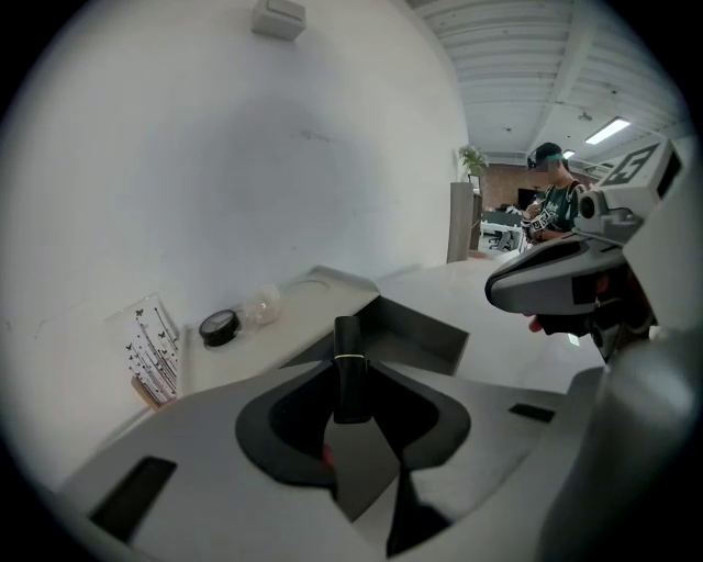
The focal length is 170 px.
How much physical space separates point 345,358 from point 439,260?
0.95 m

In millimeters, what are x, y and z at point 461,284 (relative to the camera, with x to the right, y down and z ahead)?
(272, 10, 362)

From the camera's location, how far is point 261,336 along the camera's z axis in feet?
0.53

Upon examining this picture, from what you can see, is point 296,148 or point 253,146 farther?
point 296,148

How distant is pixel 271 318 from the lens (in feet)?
0.58

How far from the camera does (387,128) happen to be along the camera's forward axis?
350mm

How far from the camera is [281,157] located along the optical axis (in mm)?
209

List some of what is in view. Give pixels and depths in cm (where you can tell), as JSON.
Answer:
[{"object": "slim black makeup tube", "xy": [349, 368], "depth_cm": 10.1}, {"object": "person", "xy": [555, 203]}]

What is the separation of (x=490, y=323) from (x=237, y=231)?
1.405ft

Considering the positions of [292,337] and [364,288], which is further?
[364,288]

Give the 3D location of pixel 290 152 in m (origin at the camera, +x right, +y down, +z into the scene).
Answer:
(-0.094, -0.204, 0.216)

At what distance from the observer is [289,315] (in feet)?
0.63

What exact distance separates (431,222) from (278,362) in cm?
76.3

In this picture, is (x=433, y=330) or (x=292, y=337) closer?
(x=292, y=337)

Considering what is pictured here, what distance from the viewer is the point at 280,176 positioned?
0.22 meters

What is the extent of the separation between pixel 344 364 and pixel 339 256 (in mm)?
261

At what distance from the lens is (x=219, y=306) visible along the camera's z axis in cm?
19.7

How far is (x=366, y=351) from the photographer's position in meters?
0.21
